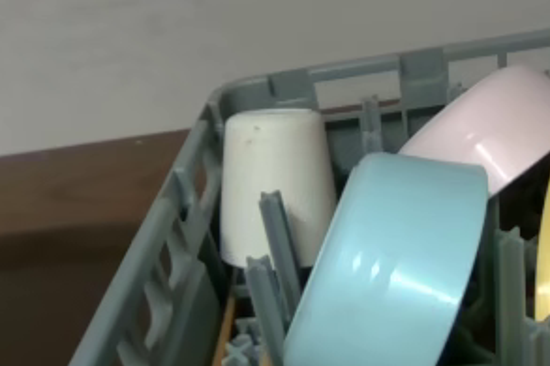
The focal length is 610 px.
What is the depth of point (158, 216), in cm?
29.7
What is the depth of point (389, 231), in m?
0.21
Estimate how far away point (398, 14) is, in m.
0.57
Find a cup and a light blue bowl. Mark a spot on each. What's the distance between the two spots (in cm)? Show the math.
Cup: pixel (496, 130), depth ~ 28.8 cm
Light blue bowl: pixel (380, 303), depth ~ 20.5 cm
Gap in the image plane ~ 9.3 cm
Depth gap = 28.8 - 20.5 = 8.3 cm
Distance = sqrt(gap in the image plane**2 + depth gap**2) = sqrt(9.3**2 + 8.3**2) = 12.5 cm
